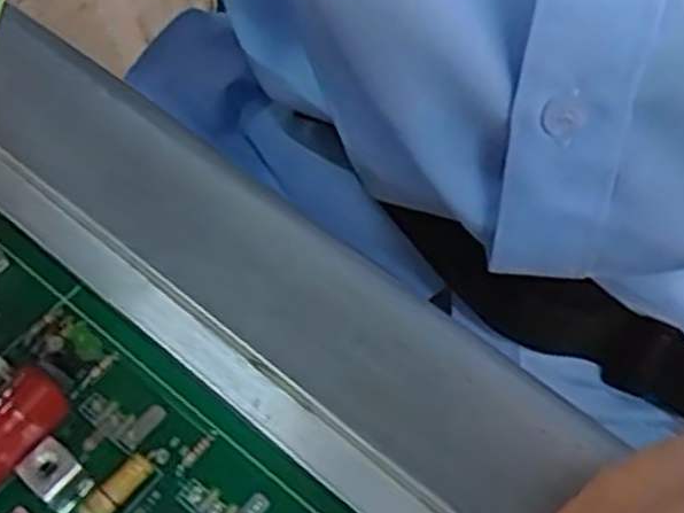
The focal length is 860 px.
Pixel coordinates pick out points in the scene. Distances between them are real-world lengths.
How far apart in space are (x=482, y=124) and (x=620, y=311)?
0.426 ft

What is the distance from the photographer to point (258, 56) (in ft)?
1.159

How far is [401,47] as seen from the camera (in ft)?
0.694

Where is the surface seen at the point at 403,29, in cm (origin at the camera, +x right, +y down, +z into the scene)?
(1.5, -5.5, 20.7)

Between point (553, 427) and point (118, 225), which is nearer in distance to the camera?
point (553, 427)

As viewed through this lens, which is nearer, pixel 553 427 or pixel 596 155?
pixel 553 427

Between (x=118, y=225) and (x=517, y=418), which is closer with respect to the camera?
(x=517, y=418)

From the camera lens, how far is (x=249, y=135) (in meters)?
0.399

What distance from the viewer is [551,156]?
0.221 m

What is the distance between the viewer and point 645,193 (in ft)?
0.720

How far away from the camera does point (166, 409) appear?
0.196 metres

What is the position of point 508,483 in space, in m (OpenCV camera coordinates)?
(0.034, 0.046, 0.177)

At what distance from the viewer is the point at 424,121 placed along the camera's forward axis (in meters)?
0.225

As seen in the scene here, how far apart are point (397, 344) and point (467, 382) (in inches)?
0.68

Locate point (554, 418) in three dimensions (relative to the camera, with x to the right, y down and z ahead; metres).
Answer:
(0.045, 0.034, 0.182)

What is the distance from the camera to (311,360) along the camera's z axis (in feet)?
0.614

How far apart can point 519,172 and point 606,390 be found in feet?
0.475

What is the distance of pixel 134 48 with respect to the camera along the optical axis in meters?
1.072

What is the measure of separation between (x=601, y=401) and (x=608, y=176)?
14.7cm

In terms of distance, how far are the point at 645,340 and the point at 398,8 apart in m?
0.177
